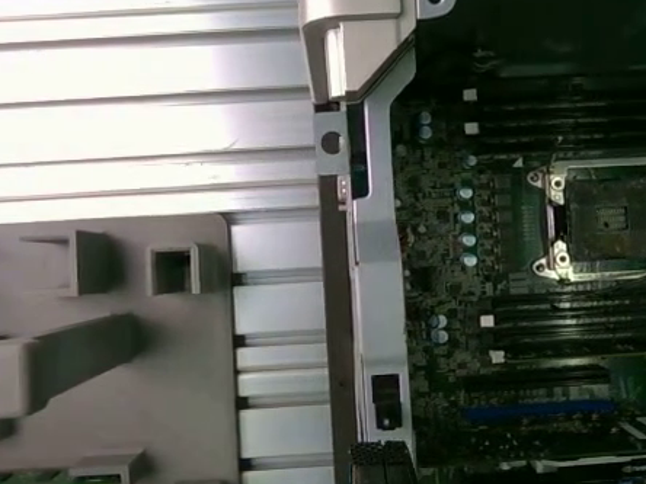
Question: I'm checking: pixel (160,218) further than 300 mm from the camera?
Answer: yes

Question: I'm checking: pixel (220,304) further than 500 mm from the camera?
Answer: no

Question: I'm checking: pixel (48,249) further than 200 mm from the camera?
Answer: yes

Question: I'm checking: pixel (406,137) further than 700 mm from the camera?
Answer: no

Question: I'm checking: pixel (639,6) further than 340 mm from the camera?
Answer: no

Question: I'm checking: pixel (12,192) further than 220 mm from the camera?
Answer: yes

